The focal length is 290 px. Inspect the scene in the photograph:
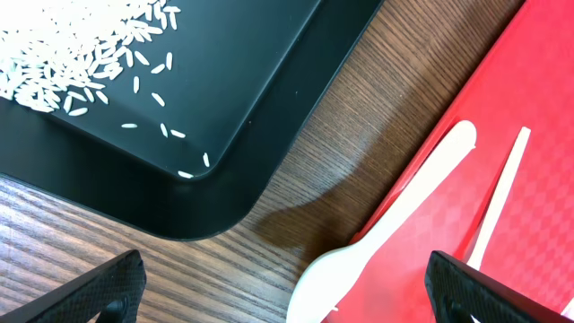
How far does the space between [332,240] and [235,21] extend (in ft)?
0.43

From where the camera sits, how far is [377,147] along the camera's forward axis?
170mm

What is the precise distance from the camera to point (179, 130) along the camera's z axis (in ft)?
0.44

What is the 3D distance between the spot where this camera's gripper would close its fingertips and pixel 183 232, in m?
0.04

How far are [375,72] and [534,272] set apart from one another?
0.24 metres

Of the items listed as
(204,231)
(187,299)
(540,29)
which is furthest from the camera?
(540,29)

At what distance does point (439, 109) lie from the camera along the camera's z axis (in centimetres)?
17.6

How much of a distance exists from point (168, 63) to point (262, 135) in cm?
5.2

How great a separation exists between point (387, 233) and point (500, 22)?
14.4 centimetres

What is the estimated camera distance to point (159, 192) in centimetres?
12.5

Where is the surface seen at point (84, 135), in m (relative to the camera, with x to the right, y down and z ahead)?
(-0.086, -0.012, 0.122)

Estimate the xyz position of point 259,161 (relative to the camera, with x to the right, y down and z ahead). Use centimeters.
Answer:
(-1.2, -0.1, 11.7)

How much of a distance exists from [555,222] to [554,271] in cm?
5.5

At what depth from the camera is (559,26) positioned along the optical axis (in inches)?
7.29

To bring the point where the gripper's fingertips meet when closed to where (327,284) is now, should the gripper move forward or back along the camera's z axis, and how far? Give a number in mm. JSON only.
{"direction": "forward", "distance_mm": 53}

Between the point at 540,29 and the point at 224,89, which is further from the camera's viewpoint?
the point at 540,29

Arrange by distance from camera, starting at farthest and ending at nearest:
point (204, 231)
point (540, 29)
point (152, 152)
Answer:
point (540, 29)
point (152, 152)
point (204, 231)

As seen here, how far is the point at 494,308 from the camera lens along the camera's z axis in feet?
0.21

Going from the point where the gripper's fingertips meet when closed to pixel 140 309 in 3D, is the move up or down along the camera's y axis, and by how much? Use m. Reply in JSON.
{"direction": "down", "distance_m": 0.044}

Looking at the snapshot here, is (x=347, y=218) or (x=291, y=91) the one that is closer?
(x=291, y=91)

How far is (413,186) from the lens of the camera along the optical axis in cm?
16.3

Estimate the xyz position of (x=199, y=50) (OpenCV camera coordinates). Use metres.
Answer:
(-0.039, -0.049, 0.128)

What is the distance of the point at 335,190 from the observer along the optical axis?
16.9 centimetres

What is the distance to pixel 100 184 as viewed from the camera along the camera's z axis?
10.5 cm

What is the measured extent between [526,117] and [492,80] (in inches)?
1.79

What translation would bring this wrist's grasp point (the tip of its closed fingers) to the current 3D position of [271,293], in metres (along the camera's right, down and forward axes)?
(-0.009, 0.045, 0.079)

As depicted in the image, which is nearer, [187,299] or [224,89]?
[224,89]
